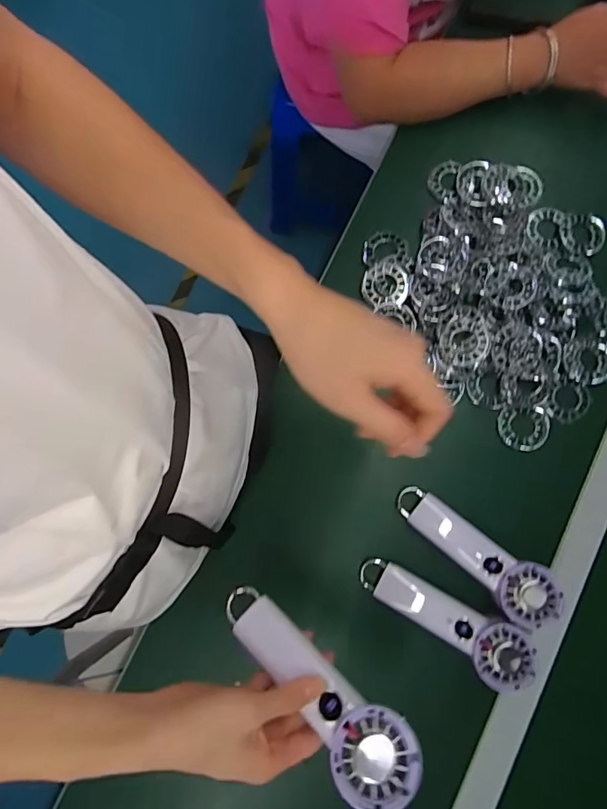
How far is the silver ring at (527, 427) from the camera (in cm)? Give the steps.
Opposite edges: (496, 428), (551, 428)
True span ≈ 6.7 cm
Span in pixels = 551 - 496 = 55 px
Focal length ≈ 470 px
Depth = focal length * true span / span in pixels = 470 * 6.7 / 55 = 57.3 cm
